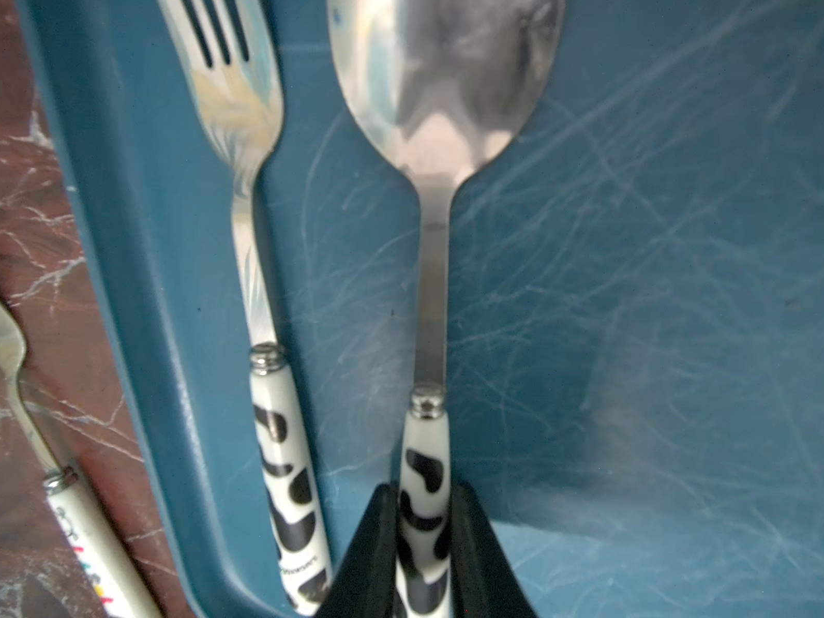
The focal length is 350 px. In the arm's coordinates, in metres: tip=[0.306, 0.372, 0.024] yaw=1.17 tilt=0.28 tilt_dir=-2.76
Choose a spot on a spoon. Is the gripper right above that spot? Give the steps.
Spoon: pixel (444, 65)
Spot straight below the gripper: (427, 502)
Offset right in the image ≈ 0.004 m
Offset up in the image ≈ 0.096 m
Image right, in the arm's axes = (cos(yaw), sin(yaw)) = (cos(1.17), sin(1.17)) = (0.390, 0.921)
Image up, in the arm's axes = (-sin(yaw), cos(yaw)) = (-0.921, 0.390)
Move = offset right × image right + offset up × image up = 0.004 × (0.390, 0.921) + 0.096 × (-0.921, 0.390) = (-0.087, 0.041) m
New position = tip + move = (0.306, 0.372) + (-0.087, 0.041) = (0.219, 0.413) m
Distance to move = √((-0.087)² + 0.041²) = 0.096 m
Lined up (within 0.02 m)? 0.096 ≥ 0.02, so no
